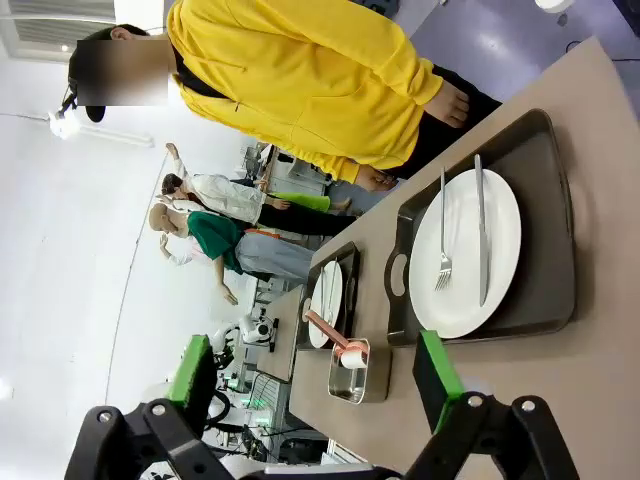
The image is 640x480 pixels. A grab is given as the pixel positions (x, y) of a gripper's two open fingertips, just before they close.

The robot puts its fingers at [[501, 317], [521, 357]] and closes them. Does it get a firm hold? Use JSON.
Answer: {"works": false, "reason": "blocked"}

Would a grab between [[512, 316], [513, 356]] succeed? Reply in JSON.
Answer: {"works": true}

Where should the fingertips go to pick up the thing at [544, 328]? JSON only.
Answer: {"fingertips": [[519, 323], [521, 347]]}

